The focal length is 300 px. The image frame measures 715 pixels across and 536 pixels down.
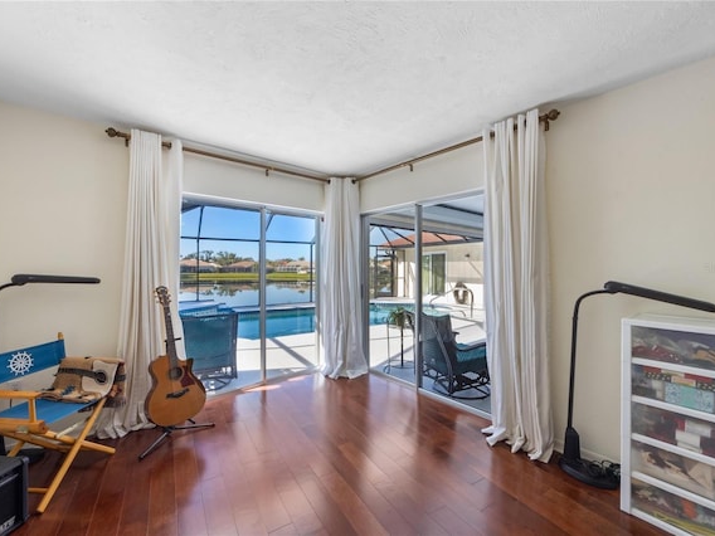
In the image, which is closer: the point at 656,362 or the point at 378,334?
the point at 656,362

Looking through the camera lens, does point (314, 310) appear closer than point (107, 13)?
No

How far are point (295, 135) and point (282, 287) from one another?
187 cm

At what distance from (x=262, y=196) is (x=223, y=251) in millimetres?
755

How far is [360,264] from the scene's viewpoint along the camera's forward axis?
4.00 m

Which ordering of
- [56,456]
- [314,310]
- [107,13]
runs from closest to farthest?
[107,13] < [56,456] < [314,310]

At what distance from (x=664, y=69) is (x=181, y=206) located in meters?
3.74

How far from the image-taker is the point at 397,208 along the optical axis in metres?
3.58

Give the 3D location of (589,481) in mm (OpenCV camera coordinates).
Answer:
(1421, 1314, 1888)

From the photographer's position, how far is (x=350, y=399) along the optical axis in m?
3.09

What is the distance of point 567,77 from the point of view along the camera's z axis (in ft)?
6.23

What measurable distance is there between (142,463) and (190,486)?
1.59ft

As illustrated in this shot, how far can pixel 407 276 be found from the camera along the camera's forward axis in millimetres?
3560

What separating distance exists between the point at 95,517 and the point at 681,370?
10.4 feet

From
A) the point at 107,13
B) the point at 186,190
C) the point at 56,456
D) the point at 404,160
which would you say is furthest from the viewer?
the point at 404,160

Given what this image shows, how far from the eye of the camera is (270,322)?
12.0 feet

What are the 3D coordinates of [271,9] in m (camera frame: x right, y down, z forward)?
(-0.40, -1.18, 1.34)

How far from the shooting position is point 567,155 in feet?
7.30

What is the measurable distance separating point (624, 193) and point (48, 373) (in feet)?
14.1

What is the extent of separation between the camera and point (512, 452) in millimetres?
2229

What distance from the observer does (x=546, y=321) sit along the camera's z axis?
225cm

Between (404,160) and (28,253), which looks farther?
(404,160)

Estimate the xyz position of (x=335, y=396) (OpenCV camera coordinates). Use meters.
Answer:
(-0.25, 1.37, 3.14)
